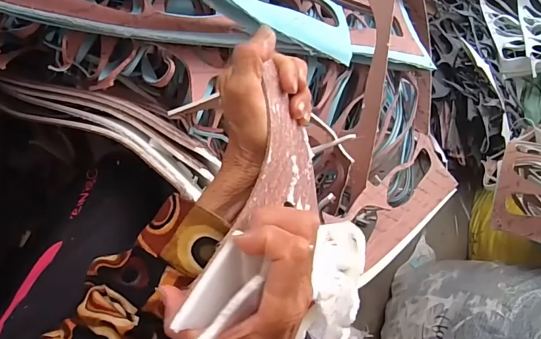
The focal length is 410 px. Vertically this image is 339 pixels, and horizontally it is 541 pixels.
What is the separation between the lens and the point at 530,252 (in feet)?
3.133

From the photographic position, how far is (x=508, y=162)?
0.809 m

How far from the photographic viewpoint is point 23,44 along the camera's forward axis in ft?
1.434

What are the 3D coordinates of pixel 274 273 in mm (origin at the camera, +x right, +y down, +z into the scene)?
(3, 54, 212)

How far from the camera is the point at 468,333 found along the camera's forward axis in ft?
2.494

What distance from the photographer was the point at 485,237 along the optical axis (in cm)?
128.0

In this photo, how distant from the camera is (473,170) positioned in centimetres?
137.8

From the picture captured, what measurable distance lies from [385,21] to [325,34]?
0.431ft

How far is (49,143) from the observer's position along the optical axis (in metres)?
0.607

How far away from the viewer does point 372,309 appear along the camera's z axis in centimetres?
107.5

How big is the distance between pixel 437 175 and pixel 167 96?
588 mm

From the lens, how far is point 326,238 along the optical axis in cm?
36.0

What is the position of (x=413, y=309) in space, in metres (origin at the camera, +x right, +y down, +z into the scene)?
(0.377, 0.331, 0.944)

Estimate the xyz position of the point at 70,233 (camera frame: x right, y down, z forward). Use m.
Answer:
(-0.226, 0.070, 0.418)
